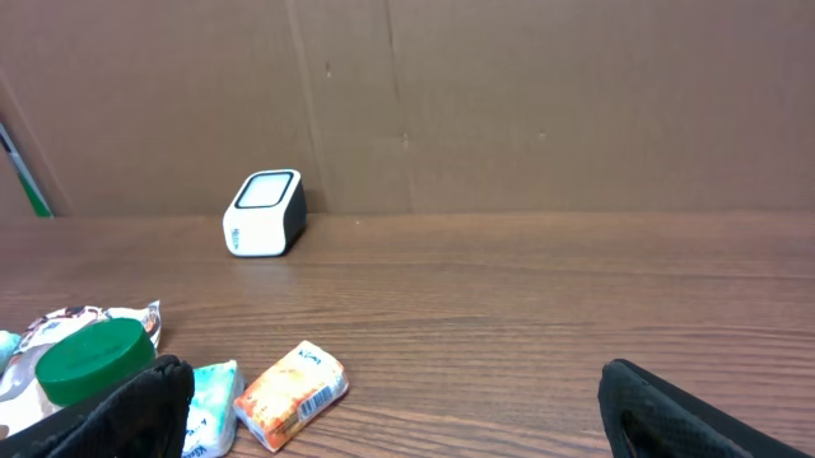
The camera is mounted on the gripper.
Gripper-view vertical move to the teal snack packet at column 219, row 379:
down
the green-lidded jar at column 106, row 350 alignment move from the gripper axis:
20.9 centimetres left; 12.6 centimetres down
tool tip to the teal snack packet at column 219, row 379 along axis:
17.3 centimetres
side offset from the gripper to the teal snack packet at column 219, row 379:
14.7 centimetres left
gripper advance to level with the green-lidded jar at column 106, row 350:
15.1 centimetres
